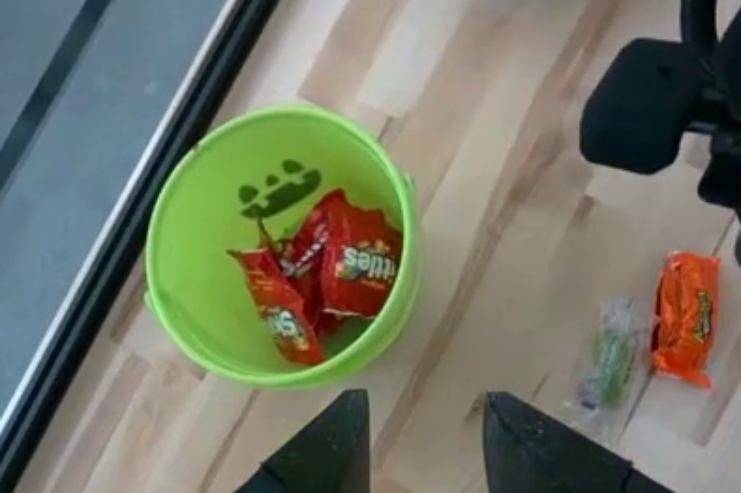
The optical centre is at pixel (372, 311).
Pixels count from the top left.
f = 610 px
Identify the orange candy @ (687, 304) and give its position relative to the camera as x, y, z in inches, using the axes x forward, y left, z up. 13.8, -7.2, 0.2
Output the position of the red candy packet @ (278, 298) relative to the camera: x, y, z in inches, axes x forward, y left, z up. 13.6, 2.1, 0.3
